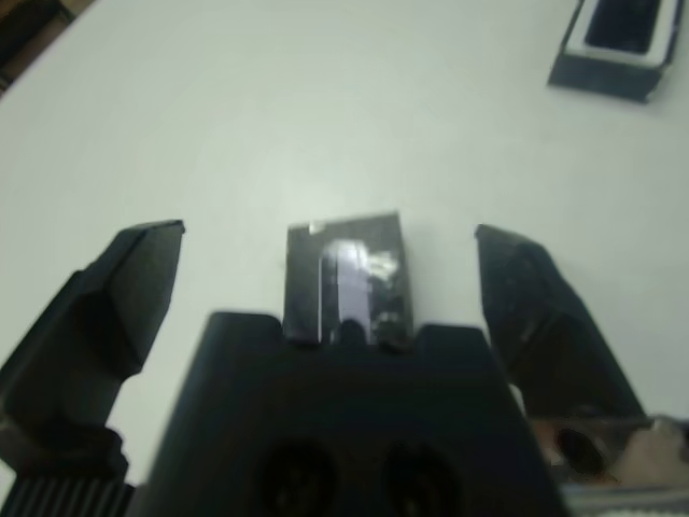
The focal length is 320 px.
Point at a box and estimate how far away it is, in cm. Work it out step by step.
Position in the image: (348, 264)
Opposite edges: (285, 292), (407, 280)
Size in the image = √((407 - 285)² + (292 - 280)²) = 123 px
Physical size ≈ 5.2 cm
Depth = focal length × physical size / size in the image = 320 × 5.2 / 123 = 13.5 cm
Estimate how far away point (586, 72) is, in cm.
15.8
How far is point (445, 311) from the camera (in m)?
0.144
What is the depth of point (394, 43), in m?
0.224
